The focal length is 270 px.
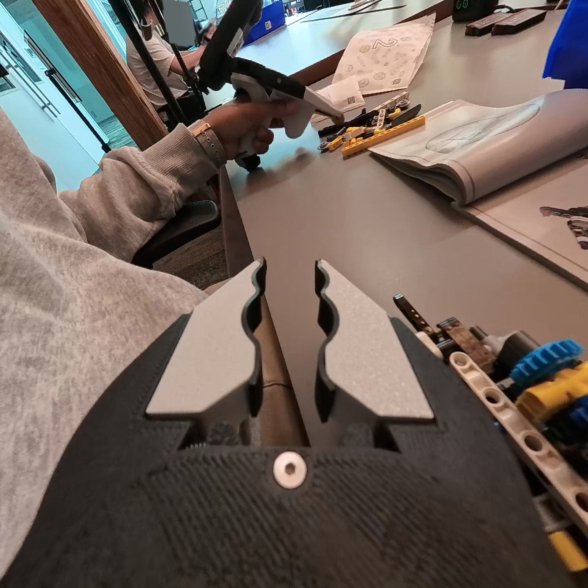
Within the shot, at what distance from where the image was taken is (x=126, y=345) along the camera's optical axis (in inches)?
6.88

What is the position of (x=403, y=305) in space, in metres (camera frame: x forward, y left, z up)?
(0.138, -0.056, -0.005)

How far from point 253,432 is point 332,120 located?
41.8cm

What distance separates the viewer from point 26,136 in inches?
124.43

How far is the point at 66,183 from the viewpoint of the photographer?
3560mm

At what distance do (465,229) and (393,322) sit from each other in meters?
0.160

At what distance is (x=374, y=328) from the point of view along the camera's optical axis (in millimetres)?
89

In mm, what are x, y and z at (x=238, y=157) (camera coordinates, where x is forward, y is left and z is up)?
(375, 80, 197)

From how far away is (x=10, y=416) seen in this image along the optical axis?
0.118 metres

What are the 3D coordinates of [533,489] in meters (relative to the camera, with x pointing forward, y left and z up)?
(0.096, -0.083, -0.067)

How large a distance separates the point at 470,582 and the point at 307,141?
46.3 centimetres

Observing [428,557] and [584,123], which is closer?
[428,557]

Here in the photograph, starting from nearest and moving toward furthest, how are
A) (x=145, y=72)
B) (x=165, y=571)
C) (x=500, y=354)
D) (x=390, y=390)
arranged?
1. (x=165, y=571)
2. (x=390, y=390)
3. (x=500, y=354)
4. (x=145, y=72)

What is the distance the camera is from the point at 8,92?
3.131 meters

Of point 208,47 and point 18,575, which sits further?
point 208,47

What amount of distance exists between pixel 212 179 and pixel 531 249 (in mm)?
1707

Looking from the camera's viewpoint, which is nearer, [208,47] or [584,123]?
[584,123]

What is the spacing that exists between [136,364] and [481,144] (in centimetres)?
27.2

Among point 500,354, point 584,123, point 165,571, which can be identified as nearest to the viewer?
point 165,571

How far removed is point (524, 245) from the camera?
0.577 feet

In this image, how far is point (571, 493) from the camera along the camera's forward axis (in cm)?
8.1

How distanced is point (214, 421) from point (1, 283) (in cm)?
15.9

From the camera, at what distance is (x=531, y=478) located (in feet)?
0.318
